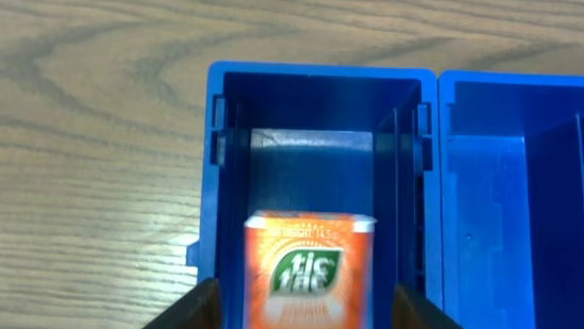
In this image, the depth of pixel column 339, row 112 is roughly 19.0 centimetres.
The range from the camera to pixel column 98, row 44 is 23.6 centimetres.
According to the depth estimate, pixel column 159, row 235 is 21.5 centimetres from the camera.
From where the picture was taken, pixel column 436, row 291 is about 13.1 centimetres away.
